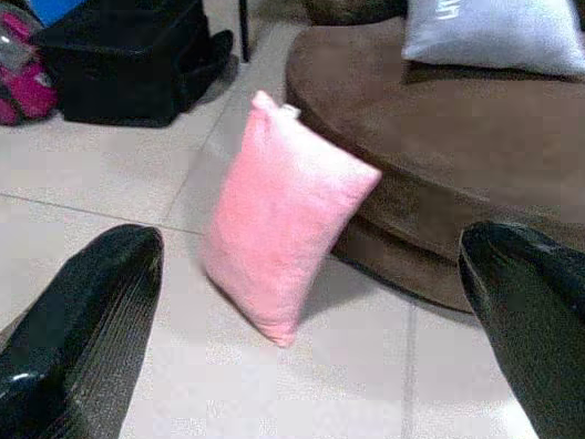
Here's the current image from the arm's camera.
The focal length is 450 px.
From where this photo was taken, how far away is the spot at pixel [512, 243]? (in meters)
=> Approximately 0.086 meters
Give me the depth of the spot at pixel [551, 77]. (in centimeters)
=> Approximately 69.8 centimeters
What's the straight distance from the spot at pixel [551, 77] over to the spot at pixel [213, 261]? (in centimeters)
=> Approximately 63.5 centimeters
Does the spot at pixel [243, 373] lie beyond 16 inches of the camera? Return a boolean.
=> True
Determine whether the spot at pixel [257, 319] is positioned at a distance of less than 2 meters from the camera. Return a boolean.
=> True
